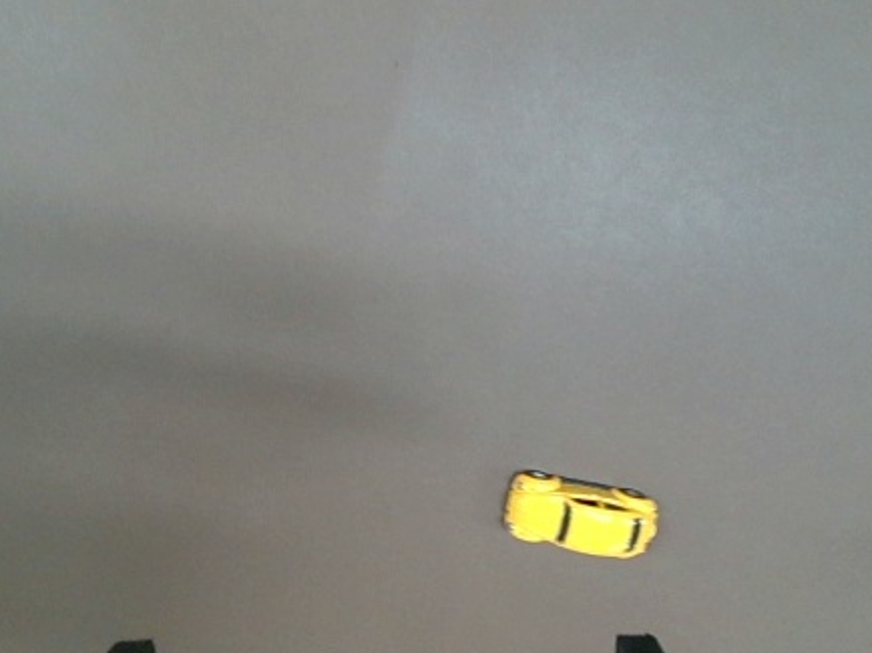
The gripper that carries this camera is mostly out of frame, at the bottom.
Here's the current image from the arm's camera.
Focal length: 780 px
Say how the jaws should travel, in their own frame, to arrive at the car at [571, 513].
Right: 4.1 in, down: 3.3 in, forward: 14.1 in.
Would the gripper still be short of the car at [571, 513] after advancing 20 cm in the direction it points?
Yes.
